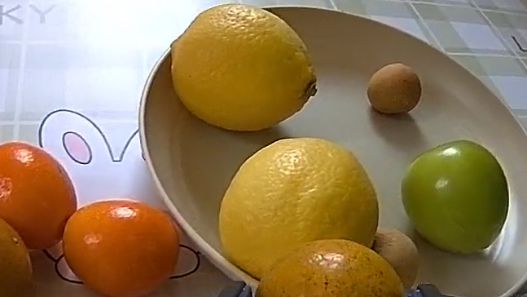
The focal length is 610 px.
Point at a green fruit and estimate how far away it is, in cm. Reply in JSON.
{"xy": [454, 185], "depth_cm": 24.4}
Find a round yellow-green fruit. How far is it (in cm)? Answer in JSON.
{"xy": [305, 188], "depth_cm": 19.7}
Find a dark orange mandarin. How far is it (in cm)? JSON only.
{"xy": [20, 181], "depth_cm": 19.3}
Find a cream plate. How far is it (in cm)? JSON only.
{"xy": [192, 159], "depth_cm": 25.6}
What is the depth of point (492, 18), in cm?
45.1
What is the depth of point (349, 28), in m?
0.332
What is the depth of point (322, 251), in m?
0.145
